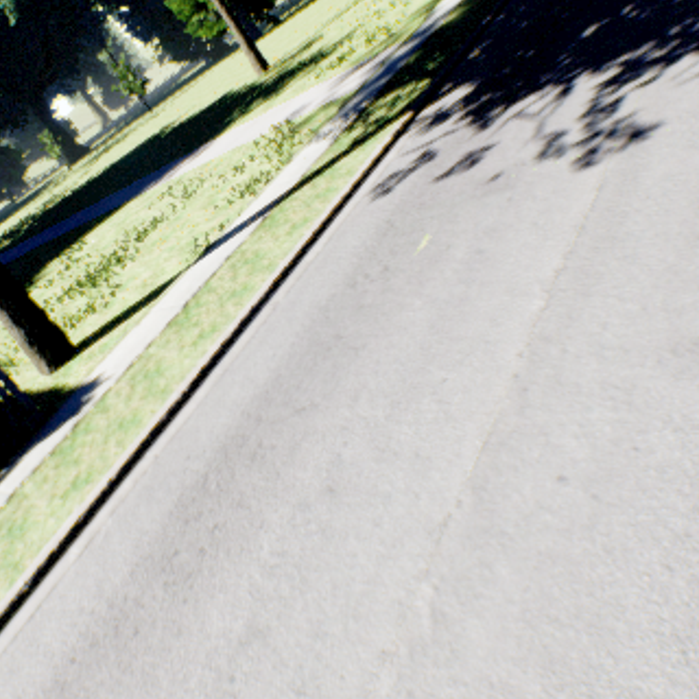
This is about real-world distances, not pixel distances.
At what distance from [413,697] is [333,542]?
139cm

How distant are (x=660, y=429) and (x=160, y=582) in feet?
13.2

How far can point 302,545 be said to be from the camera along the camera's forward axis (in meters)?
5.56

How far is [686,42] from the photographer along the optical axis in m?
8.99

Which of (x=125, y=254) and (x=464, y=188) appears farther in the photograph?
(x=125, y=254)

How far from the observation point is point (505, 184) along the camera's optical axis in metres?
8.59

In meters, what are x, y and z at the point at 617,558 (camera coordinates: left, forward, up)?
(-1.35, 4.24, -1.06)

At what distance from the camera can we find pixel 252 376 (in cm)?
821

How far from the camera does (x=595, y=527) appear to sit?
14.6 feet

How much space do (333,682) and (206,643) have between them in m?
1.21

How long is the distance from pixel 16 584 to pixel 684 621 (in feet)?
19.9

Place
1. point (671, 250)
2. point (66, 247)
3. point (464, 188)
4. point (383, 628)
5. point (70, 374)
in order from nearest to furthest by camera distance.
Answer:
1. point (383, 628)
2. point (671, 250)
3. point (464, 188)
4. point (70, 374)
5. point (66, 247)

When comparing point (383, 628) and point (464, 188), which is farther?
point (464, 188)

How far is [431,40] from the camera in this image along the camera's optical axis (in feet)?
55.7

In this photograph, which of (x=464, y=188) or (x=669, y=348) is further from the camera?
(x=464, y=188)

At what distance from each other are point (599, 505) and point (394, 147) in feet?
29.1

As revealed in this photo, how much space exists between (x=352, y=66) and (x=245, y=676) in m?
19.5

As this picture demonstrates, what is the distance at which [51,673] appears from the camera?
5.90m

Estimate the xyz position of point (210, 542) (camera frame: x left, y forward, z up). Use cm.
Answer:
(124, 616, -163)

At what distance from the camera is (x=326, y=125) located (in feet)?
52.7

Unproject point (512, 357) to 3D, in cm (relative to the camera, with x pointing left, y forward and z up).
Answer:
(-123, 601, -1)

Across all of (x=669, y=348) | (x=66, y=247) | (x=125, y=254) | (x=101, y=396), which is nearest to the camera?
(x=669, y=348)

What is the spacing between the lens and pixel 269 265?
10556 mm
